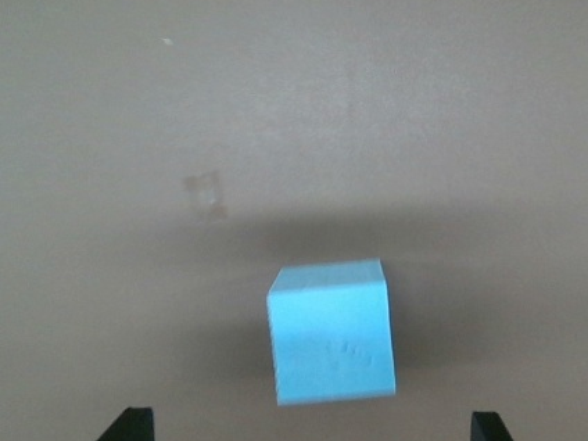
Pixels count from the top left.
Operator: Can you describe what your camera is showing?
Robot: A light blue block sits on a plain greyish surface with a small faint mark nearby, and the dark tips of my gripper show at the bottom edge.
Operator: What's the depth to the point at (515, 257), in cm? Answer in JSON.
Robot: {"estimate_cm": 32.9}
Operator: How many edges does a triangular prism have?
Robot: Nine edges.
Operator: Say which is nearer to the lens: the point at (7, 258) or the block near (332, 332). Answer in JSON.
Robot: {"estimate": "block near (332, 332)"}
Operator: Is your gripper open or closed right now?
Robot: It's open.
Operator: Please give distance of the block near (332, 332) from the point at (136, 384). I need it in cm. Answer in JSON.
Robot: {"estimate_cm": 14.8}
